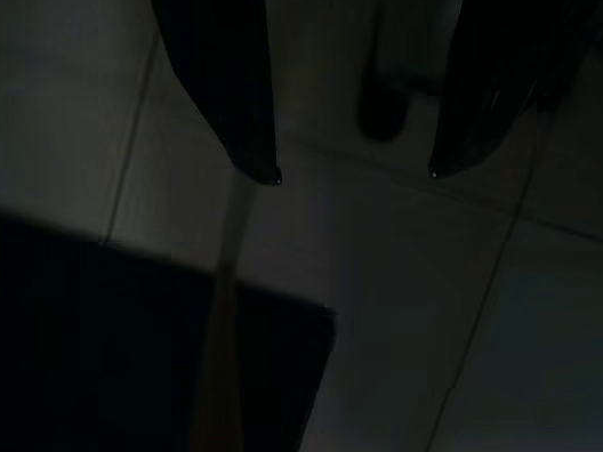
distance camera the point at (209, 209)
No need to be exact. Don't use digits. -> seventy-one centimetres
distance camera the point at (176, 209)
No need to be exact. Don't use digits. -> seventy-one centimetres
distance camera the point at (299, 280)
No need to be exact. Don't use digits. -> seventy-two centimetres
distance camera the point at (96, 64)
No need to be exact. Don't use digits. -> sixty-eight centimetres
